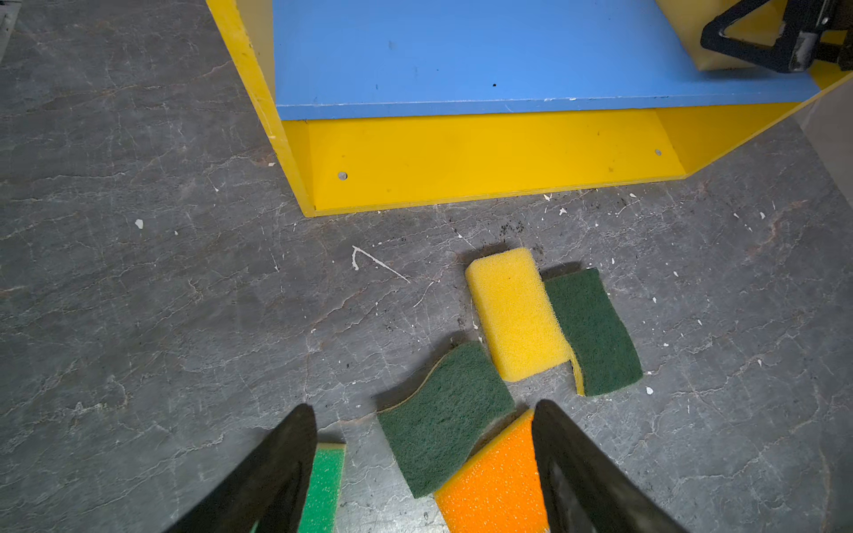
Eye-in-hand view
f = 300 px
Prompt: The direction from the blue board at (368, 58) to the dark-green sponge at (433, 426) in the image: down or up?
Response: down

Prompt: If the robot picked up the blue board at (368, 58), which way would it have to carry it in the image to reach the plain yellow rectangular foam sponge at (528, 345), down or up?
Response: down

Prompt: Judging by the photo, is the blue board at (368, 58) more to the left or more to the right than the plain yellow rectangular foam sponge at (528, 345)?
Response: left

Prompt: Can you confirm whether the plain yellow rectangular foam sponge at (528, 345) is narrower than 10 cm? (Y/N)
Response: Y

